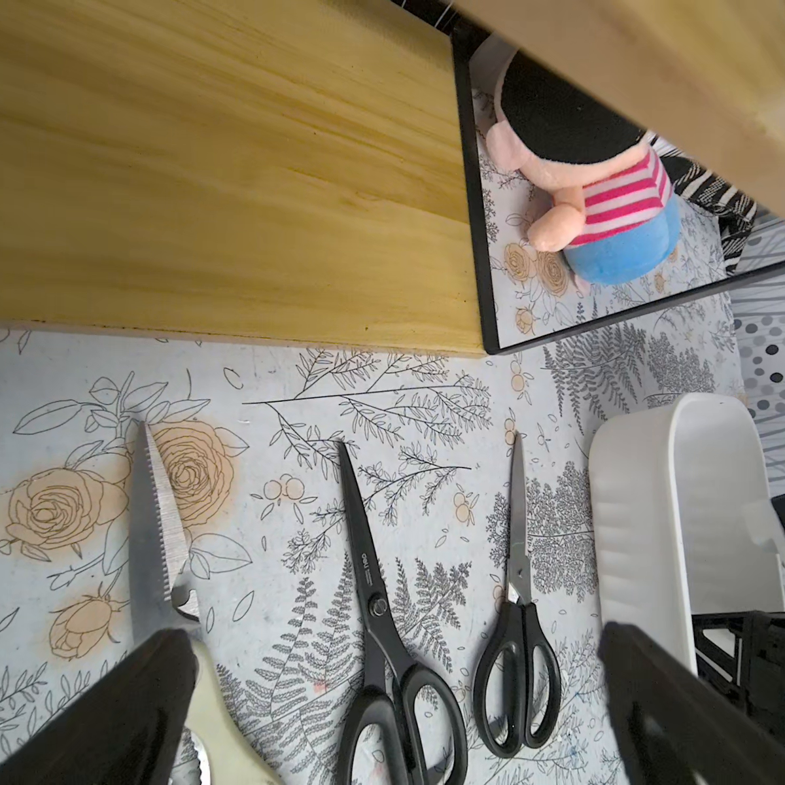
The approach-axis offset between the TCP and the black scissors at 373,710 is 2.3 in.
